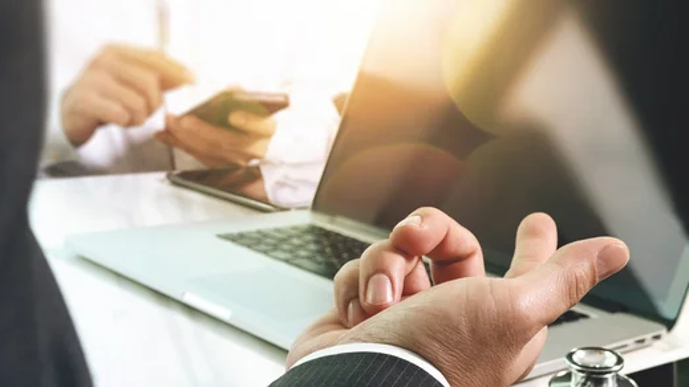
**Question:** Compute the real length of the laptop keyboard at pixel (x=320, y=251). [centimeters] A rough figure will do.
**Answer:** 26

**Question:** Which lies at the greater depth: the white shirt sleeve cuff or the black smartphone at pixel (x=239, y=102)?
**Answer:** black smartphone

